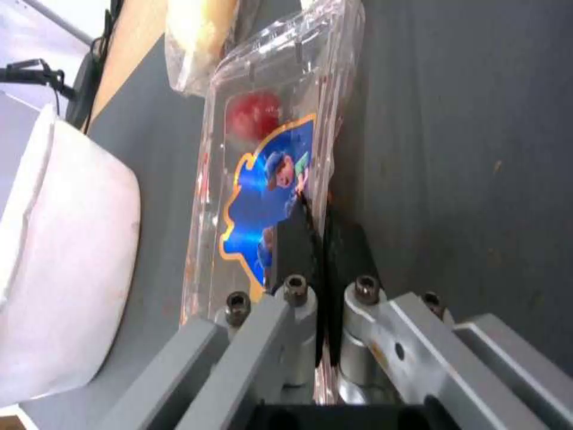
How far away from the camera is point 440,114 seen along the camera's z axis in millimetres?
128

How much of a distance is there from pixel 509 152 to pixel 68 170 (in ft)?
1.01

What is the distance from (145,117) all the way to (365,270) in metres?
0.35

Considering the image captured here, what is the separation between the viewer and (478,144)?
0.12m

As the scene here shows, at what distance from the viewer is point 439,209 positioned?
0.12m

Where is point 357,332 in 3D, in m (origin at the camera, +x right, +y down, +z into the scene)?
(0.021, 0.028, 0.089)

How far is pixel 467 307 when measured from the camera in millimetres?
106

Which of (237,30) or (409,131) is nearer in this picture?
(409,131)

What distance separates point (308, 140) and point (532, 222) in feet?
0.30

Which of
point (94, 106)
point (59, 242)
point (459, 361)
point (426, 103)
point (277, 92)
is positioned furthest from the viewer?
point (94, 106)

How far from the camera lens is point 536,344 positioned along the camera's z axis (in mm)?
91

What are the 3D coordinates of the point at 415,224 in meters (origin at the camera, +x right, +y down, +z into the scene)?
(0.054, 0.005, 0.124)

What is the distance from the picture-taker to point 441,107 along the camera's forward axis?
128mm

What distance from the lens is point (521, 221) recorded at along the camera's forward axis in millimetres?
102

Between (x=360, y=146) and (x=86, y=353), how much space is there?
0.26 m

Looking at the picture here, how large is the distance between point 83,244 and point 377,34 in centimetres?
25.6

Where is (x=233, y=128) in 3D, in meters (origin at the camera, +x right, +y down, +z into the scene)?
(-0.033, -0.037, 0.177)

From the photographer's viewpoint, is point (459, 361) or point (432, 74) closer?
point (459, 361)

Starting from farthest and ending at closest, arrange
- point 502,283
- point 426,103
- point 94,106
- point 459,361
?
point 94,106 > point 426,103 > point 502,283 > point 459,361

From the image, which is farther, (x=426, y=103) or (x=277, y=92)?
(x=277, y=92)

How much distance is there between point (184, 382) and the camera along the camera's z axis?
2.59 inches

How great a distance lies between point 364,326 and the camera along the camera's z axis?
87mm

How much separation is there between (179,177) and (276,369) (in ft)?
0.72
